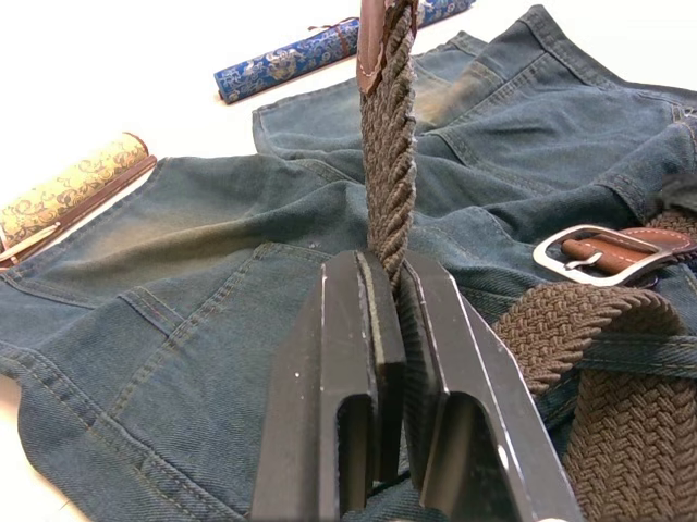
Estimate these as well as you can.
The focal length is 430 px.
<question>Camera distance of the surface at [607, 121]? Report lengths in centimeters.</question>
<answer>Approximately 30.6 cm.</answer>
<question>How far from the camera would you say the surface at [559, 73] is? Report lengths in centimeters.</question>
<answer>Approximately 36.9 cm.</answer>
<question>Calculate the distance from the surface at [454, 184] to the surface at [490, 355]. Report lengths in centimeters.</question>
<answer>Approximately 23.3 cm.</answer>
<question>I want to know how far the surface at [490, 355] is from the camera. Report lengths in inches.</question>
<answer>Approximately 2.5 in.</answer>
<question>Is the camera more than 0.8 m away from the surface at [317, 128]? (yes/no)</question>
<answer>No.</answer>
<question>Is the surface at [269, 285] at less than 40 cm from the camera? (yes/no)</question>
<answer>Yes.</answer>
